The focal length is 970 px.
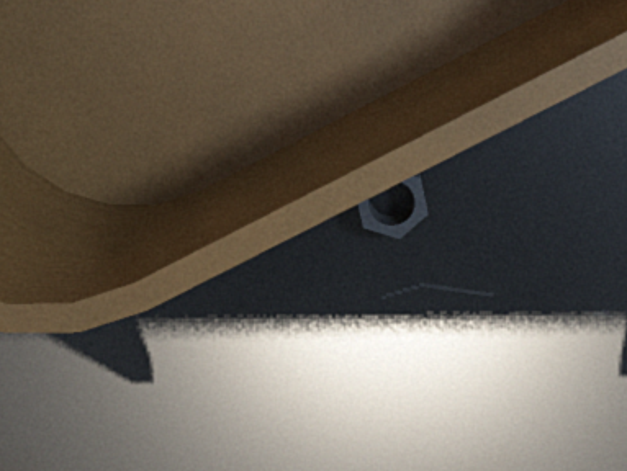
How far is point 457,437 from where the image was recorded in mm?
206

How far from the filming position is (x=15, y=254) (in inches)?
6.22

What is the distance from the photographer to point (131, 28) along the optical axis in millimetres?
183

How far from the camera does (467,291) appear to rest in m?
0.20

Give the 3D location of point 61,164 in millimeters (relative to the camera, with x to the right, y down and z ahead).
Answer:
(-49, -14, 191)

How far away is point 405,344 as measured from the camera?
20.1 cm

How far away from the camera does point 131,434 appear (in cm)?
21.1

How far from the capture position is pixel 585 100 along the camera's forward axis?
184mm

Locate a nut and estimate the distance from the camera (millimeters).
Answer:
[398, 221], 188 millimeters

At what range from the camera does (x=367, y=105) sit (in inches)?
7.17

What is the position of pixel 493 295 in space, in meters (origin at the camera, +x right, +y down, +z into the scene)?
(0.037, 0.012, 0.197)
